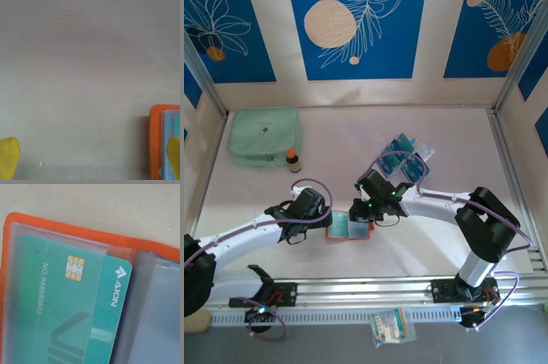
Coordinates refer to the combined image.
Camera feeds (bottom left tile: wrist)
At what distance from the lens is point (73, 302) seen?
5.54 inches

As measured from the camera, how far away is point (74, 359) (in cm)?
14.6

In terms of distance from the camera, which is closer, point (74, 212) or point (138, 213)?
point (138, 213)

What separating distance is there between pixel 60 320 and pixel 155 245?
0.06 meters

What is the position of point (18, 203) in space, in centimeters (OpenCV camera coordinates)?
(-4.2, -4.2, 17.1)

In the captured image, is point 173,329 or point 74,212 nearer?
point 173,329

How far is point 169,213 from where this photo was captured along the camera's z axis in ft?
0.39

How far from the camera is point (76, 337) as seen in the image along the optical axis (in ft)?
0.47

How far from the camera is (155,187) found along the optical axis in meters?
0.12

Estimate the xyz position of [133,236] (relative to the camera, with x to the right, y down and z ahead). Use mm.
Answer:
(20, -17, 130)

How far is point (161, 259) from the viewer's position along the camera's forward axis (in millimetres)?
122

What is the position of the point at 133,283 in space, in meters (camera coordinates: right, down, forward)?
(0.020, 0.005, 0.131)

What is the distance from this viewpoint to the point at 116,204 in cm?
13.3

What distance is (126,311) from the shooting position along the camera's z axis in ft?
0.44

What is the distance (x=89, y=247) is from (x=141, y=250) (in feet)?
0.08

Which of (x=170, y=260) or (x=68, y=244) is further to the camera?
(x=68, y=244)

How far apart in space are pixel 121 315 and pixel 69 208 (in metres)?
0.06

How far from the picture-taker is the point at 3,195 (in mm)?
178

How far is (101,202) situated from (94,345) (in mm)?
70

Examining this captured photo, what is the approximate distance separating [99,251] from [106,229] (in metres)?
0.01
